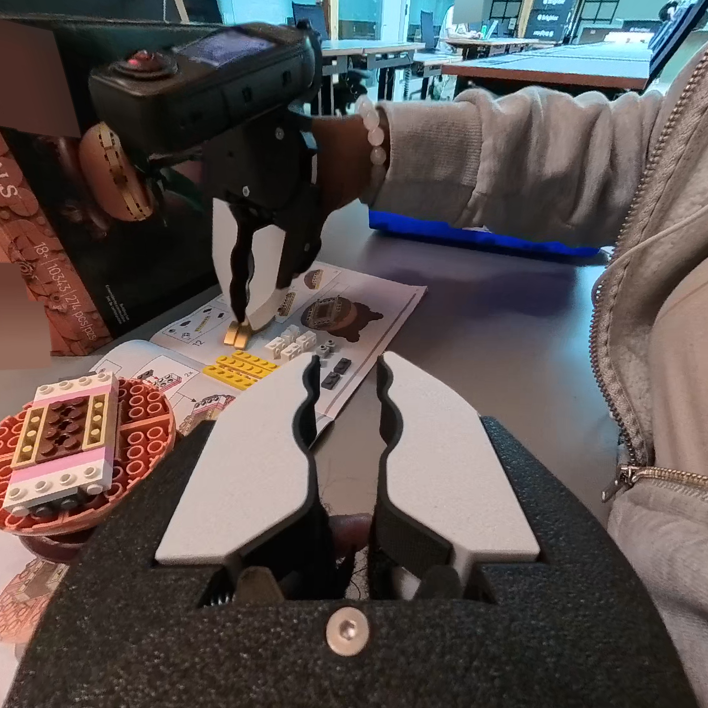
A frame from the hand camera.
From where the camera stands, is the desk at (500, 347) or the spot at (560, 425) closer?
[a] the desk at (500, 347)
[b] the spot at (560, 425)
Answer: b
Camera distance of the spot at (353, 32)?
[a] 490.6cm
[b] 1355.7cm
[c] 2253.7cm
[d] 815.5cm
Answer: a
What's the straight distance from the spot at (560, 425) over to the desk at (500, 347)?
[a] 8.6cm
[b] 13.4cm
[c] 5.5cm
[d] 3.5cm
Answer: a
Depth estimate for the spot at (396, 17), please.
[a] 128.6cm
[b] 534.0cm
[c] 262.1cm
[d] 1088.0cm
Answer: b
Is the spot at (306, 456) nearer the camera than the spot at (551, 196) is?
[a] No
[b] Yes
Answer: b
